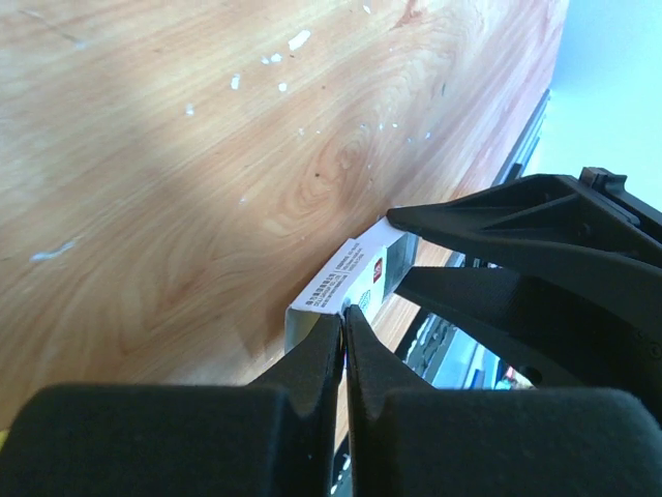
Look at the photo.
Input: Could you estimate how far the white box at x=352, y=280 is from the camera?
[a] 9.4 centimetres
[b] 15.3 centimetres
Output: b
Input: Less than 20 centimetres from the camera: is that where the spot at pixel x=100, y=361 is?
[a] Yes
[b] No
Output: a
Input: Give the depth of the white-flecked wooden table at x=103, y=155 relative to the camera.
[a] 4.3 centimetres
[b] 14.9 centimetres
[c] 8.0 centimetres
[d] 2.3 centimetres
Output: c
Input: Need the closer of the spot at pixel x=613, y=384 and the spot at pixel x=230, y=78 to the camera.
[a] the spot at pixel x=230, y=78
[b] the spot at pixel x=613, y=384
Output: a
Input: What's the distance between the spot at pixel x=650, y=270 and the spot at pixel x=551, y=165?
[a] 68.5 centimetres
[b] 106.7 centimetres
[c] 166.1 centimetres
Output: a
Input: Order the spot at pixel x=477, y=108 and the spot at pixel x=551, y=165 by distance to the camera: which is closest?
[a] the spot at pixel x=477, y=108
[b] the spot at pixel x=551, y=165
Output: a
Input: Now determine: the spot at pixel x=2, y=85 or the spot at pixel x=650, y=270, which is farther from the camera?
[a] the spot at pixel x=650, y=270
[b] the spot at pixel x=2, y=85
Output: a
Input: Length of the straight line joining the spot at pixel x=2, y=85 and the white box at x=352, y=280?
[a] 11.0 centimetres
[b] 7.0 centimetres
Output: a
